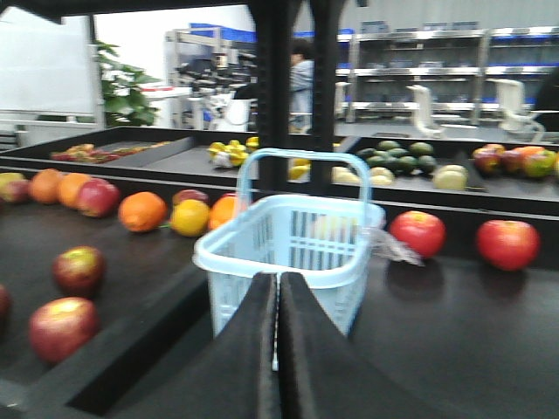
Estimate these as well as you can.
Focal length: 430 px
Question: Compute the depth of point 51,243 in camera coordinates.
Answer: 36.5 inches or so.

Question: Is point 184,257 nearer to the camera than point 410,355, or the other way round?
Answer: Point 410,355 is the nearer one.

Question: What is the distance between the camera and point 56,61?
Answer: Estimated at 79.2 inches.

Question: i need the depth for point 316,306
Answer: Looks like 3.8 inches.

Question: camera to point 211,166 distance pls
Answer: 62.9 inches, roughly.

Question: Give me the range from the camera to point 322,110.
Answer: Around 37.5 inches.

